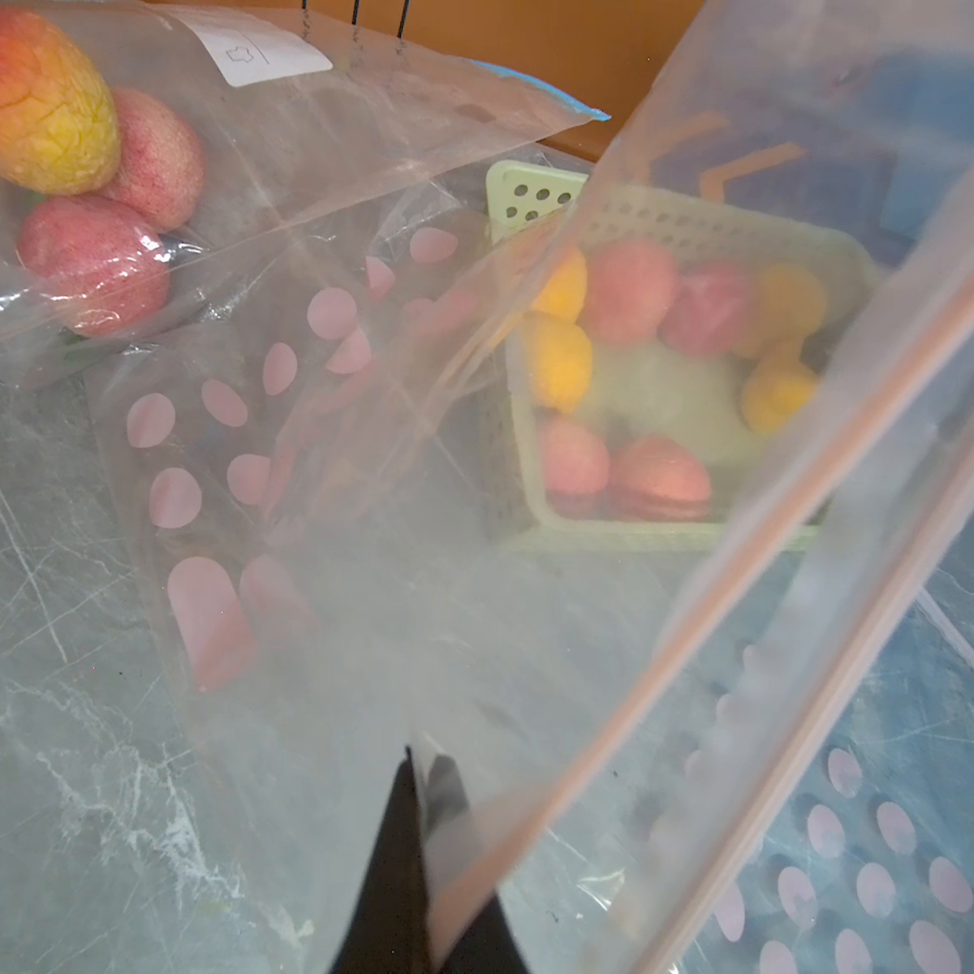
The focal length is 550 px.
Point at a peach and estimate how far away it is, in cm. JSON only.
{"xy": [88, 245], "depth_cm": 25.5}
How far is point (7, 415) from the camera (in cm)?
27.6
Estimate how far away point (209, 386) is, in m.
0.31
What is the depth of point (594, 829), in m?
0.29
